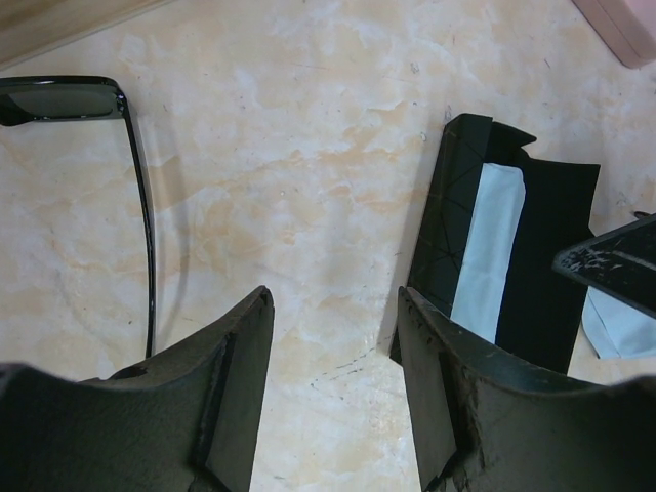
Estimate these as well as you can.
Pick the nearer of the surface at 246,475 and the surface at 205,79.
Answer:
the surface at 246,475
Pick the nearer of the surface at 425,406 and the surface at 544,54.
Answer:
the surface at 425,406
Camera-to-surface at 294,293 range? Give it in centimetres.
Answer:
24.6 cm
